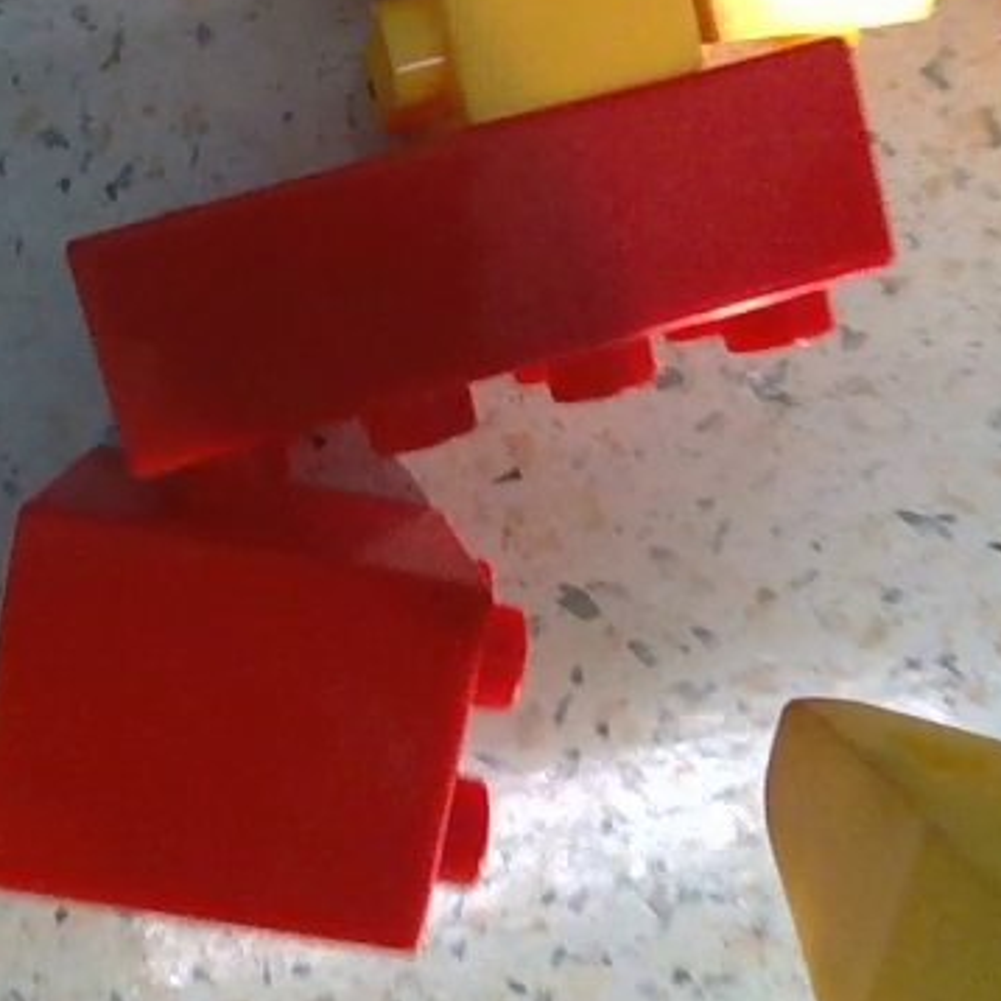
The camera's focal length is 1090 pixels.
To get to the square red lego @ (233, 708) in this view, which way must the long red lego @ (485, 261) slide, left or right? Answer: left
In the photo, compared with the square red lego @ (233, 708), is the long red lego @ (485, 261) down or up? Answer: up
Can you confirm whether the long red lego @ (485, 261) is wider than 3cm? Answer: No
